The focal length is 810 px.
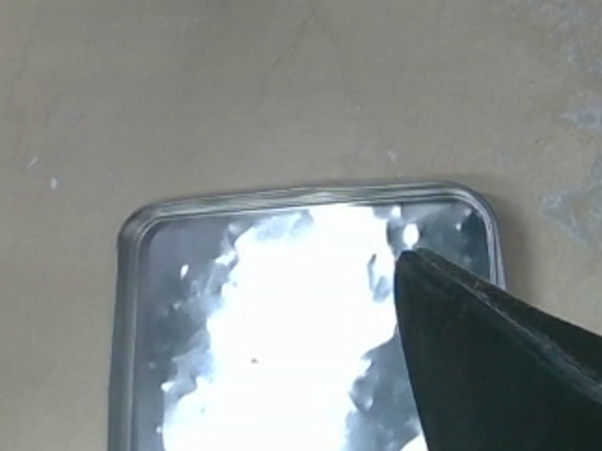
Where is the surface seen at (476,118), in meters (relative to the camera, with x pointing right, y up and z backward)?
(0.073, 0.046, -0.362)

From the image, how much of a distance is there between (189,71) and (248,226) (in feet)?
0.30

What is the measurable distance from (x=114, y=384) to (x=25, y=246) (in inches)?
4.00

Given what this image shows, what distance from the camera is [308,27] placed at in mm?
396

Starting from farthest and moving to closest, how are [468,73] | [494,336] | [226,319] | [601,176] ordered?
[226,319]
[468,73]
[601,176]
[494,336]

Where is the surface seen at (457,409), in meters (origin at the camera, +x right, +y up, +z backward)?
(0.022, -0.027, -0.125)

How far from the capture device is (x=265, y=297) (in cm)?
38.3

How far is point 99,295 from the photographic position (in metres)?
0.42

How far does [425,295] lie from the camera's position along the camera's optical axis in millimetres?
138

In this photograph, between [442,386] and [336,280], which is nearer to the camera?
[442,386]

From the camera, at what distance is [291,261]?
380 mm

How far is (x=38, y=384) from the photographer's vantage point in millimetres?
432

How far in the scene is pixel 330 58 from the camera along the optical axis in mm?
391

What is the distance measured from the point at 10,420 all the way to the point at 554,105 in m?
0.32

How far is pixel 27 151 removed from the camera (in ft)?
1.49

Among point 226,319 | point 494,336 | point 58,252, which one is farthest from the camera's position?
point 58,252

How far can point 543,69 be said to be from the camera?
35.4cm

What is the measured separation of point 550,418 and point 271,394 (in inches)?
11.33

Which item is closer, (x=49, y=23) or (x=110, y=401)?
(x=110, y=401)

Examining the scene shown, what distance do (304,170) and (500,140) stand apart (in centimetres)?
8.8

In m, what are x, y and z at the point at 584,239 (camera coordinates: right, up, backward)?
(0.109, -0.005, -0.341)

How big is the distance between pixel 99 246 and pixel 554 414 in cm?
35.8

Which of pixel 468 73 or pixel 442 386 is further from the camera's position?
pixel 468 73
